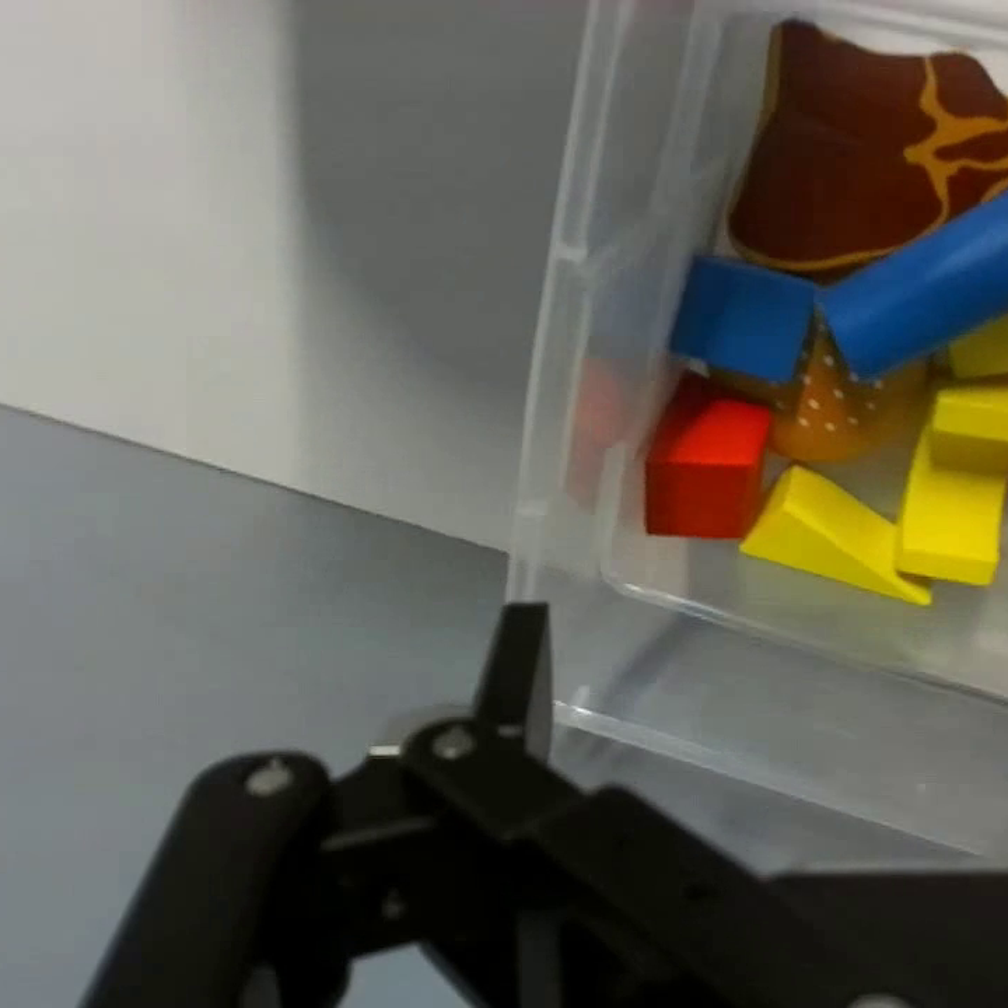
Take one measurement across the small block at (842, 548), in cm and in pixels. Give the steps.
Real size ≈ 2.7 cm
Endpoints: (834, 579), (856, 501)
Apparent size = sqrt((856 - 834)^2 + (579 - 501)^2) = 81 px
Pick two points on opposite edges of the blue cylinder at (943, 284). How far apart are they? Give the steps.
Real size ≈ 2.7 cm
Endpoints: (920, 238), (966, 330)
Apparent size = sqrt((966 - 920)^2 + (330 - 238)^2) = 103 px
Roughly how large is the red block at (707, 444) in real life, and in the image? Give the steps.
Real size ≈ 4.7 cm
Endpoints: (697, 536), (714, 386)
Apparent size = sqrt((714 - 697)^2 + (536 - 386)^2) = 151 px
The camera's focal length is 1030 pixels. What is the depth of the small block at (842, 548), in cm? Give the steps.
Distance from the camera = focal length * real size / apparent size = 1030 * 2.7 / 81 = 34.3 cm
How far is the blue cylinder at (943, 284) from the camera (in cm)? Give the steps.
Distance from the camera = focal length * real size / apparent size = 1030 * 2.7 / 103 = 27.0 cm
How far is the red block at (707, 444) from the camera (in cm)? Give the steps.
Distance from the camera = focal length * real size / apparent size = 1030 * 4.7 / 151 = 32.1 cm
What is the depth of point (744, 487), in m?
0.308
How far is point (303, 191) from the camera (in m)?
0.350
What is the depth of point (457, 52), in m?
0.313
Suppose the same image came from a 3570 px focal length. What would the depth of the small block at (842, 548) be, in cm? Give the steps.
Distance from the camera = focal length * real size / apparent size = 3570 * 2.7 / 81 = 119.0 cm
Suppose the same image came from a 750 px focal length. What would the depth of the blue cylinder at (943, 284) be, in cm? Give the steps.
Distance from the camera = focal length * real size / apparent size = 750 * 2.7 / 103 = 19.7 cm
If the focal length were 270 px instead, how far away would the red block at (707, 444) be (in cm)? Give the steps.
Distance from the camera = focal length * real size / apparent size = 270 * 4.7 / 151 = 8.4 cm
